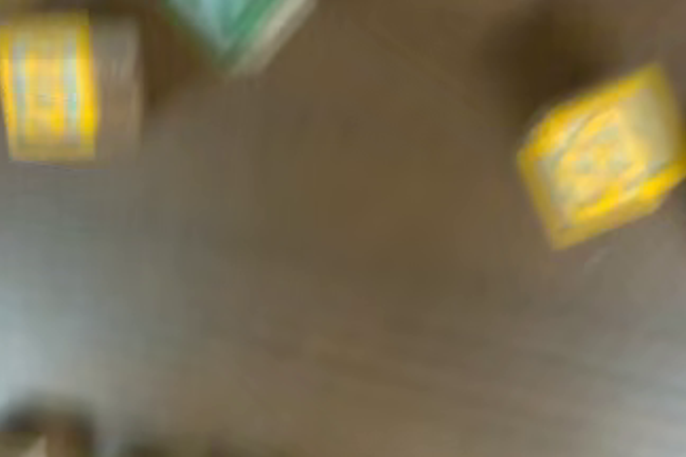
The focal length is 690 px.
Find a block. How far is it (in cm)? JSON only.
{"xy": [608, 153], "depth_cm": 18.2}
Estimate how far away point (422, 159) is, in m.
0.22
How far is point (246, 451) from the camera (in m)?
0.27
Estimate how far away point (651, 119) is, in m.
0.18
